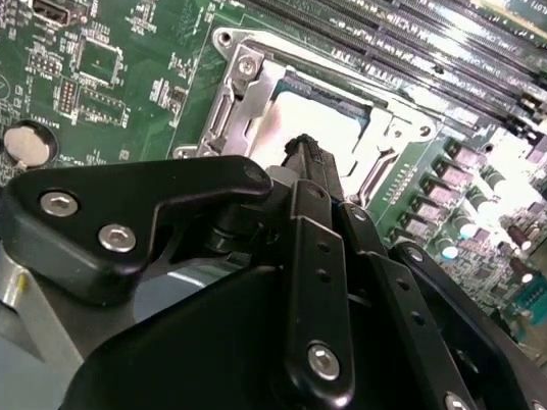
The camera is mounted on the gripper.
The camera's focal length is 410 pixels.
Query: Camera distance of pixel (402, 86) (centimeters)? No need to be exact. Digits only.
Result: 17
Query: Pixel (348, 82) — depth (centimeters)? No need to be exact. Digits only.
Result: 17
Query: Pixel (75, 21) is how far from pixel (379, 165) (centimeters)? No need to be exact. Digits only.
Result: 14
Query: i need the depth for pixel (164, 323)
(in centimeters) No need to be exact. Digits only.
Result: 7
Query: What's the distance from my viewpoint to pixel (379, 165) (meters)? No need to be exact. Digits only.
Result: 0.18
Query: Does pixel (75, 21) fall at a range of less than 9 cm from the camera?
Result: no
